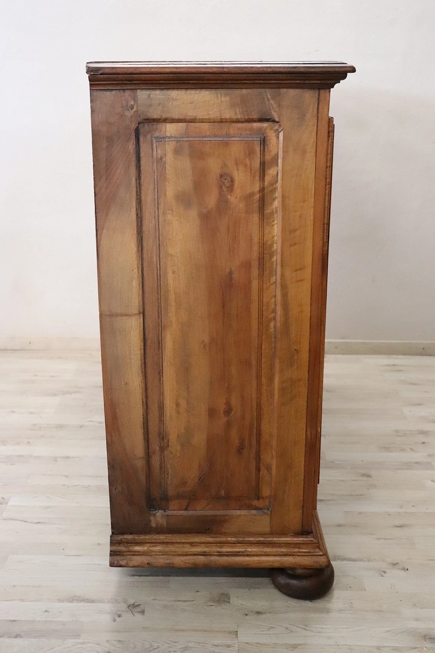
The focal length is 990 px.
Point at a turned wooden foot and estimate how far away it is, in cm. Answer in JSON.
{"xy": [303, 582], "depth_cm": 203.2}
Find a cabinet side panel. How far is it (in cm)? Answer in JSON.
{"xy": [293, 302], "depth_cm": 190.8}
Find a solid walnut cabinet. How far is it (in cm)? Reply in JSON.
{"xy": [216, 313], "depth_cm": 192.6}
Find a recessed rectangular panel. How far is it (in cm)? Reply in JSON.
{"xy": [210, 311], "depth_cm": 192.4}
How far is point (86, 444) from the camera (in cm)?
271.3
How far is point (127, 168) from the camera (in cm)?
184.0
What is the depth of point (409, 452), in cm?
266.9
